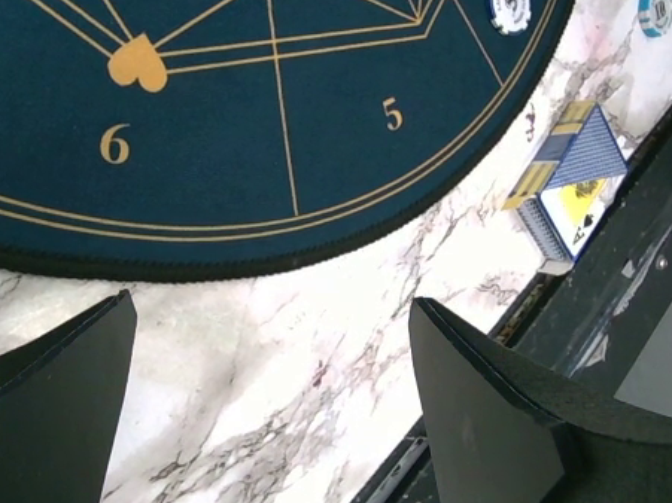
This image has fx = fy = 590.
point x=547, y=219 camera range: 38.3 centimetres
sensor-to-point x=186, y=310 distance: 25.6 centimetres
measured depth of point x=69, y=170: 21.6 centimetres
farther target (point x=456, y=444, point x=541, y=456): point x=456, y=444
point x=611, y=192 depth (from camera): 42.0 centimetres
